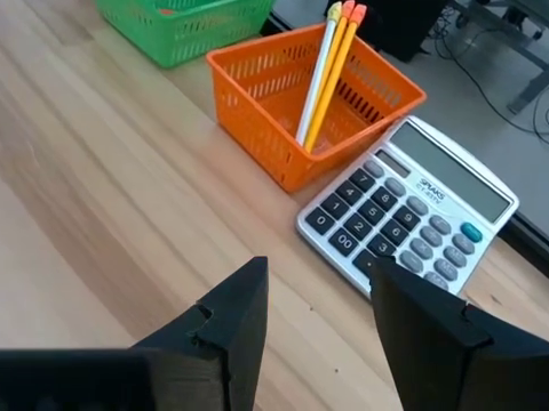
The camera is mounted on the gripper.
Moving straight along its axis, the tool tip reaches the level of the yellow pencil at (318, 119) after 21 cm.
